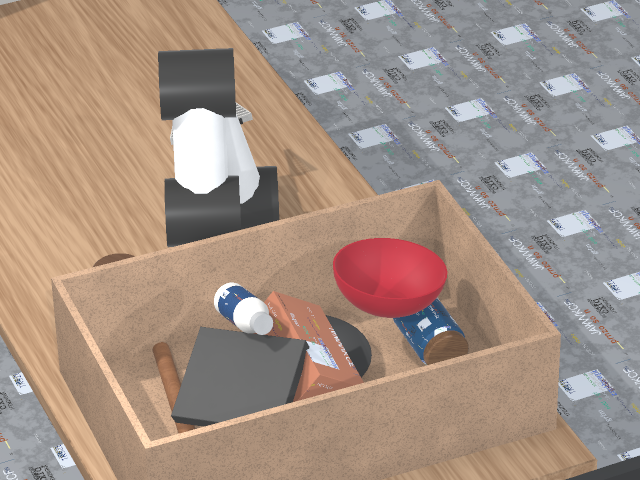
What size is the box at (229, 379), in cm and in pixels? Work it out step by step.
Actual span ≈ 16.3 cm
Opposite edges: (185, 374), (296, 388)
Span in pixels = √((296 - 185)² + (388 - 374)²) = 112 px
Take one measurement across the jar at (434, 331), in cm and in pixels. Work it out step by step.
Actual span ≈ 7.0 cm
Opposite edges: (413, 347), (453, 319)
Span in pixels = √((453 - 413)² + (347 - 319)²) = 49 px
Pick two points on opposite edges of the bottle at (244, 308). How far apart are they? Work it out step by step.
Actual span ≈ 4.7 cm
Opposite edges: (234, 323), (254, 296)
Span in pixels = √((254 - 234)² + (323 - 296)²) = 34 px
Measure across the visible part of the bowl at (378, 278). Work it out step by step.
Actual span ≈ 16.6 cm
Opposite edges: (335, 278), (446, 278)
Span in pixels = 446 - 335 = 111 px
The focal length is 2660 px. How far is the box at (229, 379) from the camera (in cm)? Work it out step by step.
Distance from the camera = focal length × actual span / span in pixels = 2660 × 16.3 / 112 = 387.1 cm
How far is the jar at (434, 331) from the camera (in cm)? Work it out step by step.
Distance from the camera = focal length × actual span / span in pixels = 2660 × 7.0 / 49 = 380.0 cm
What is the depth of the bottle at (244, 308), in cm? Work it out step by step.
Distance from the camera = focal length × actual span / span in pixels = 2660 × 4.7 / 34 = 367.7 cm
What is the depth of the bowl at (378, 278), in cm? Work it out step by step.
Distance from the camera = focal length × actual span / span in pixels = 2660 × 16.6 / 111 = 397.8 cm
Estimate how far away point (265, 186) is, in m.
3.992
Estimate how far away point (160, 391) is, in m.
3.807
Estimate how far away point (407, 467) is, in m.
3.658
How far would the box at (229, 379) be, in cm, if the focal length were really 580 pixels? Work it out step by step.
Distance from the camera = focal length × actual span / span in pixels = 580 × 16.3 / 112 = 84.4 cm
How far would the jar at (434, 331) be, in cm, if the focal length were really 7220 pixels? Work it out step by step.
Distance from the camera = focal length × actual span / span in pixels = 7220 × 7.0 / 49 = 1031.4 cm
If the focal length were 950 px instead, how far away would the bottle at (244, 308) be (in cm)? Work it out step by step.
Distance from the camera = focal length × actual span / span in pixels = 950 × 4.7 / 34 = 131.3 cm
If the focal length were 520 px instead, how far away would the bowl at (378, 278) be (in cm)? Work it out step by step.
Distance from the camera = focal length × actual span / span in pixels = 520 × 16.6 / 111 = 77.8 cm
